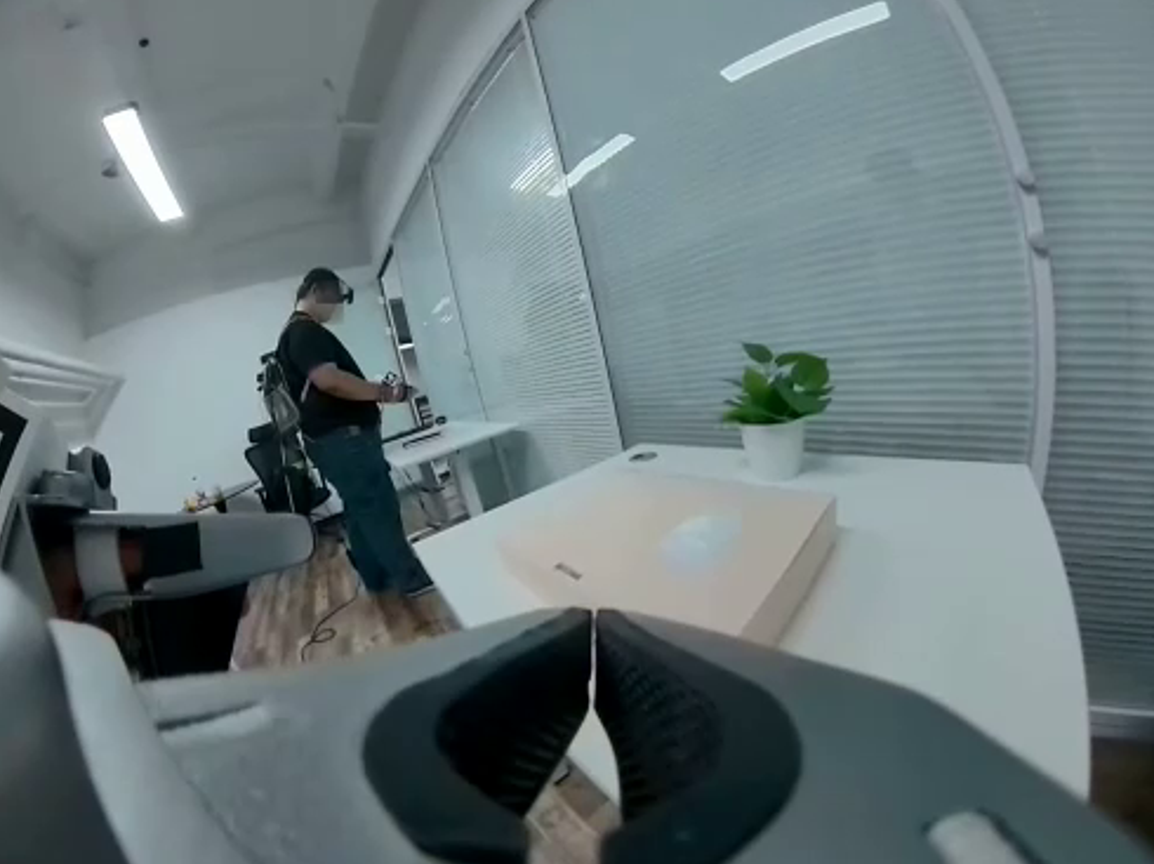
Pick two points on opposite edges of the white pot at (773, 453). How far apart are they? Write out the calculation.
Real size ≈ 9.1 cm
Edges: (744, 454), (803, 449)
Size in pixels = √((803 − 744)² + (454 − 449)²) = 59 px
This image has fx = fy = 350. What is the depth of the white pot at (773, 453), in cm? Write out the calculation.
Distance = focal length × real size ÷ size in pixels = 350 × 9.1 ÷ 59 = 54.0 cm
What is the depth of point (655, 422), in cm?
107.3
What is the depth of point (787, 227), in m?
0.62
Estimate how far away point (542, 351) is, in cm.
139.7
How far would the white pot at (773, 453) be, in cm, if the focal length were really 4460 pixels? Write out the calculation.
Distance = focal length × real size ÷ size in pixels = 4460 × 9.1 ÷ 59 = 687.9 cm
